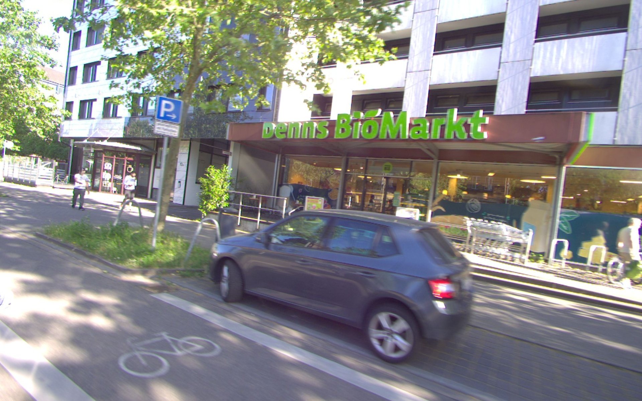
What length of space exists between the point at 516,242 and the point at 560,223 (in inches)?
76.2

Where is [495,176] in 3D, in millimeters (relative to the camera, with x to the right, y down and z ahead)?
(7783, -1411, 14809)

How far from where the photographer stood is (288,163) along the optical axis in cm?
1786

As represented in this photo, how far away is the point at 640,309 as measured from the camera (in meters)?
6.84

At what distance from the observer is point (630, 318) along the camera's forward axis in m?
6.29

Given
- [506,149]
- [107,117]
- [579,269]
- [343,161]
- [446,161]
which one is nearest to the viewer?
[506,149]

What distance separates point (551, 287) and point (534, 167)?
206 inches

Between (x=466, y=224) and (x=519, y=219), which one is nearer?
(x=519, y=219)

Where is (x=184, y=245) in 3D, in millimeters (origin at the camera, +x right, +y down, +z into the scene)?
(-3177, 804, 7587)

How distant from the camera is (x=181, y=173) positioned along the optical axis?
22343 mm

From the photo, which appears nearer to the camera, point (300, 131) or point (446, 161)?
point (300, 131)

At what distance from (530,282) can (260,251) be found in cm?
712

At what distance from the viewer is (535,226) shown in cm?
1112

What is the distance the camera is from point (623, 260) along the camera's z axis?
8419 mm

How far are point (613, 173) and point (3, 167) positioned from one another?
4424cm

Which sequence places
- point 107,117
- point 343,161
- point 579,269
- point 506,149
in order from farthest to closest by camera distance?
point 107,117 → point 343,161 → point 579,269 → point 506,149

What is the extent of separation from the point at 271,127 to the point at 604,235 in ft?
37.8

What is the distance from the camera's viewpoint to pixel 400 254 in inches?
137

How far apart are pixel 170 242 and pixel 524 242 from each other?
983 cm

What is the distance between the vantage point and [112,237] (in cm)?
681

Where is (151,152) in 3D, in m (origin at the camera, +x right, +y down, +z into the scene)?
(-12.36, -3.93, 23.85)

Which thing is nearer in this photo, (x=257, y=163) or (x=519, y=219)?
(x=519, y=219)

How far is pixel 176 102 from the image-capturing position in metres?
6.15
